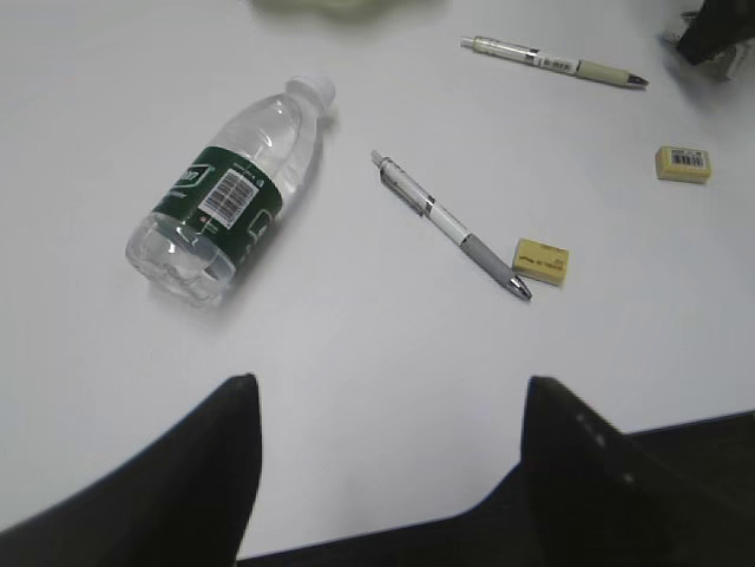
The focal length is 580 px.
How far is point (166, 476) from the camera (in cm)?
8.0
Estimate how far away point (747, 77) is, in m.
0.46
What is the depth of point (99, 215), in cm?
38.7
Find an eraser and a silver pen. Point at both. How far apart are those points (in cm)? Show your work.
Eraser: at (544, 262), depth ~ 36.8 cm
Silver pen: at (394, 177), depth ~ 39.8 cm
Gap across the image ~ 11.1 cm
Depth gap = 39.8 - 36.8 = 3.0 cm
Total distance = sqrt(gap across the image**2 + depth gap**2) = sqrt(11.1**2 + 3.0**2) = 11.5 cm
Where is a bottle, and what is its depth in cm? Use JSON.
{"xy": [242, 183], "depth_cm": 33.4}
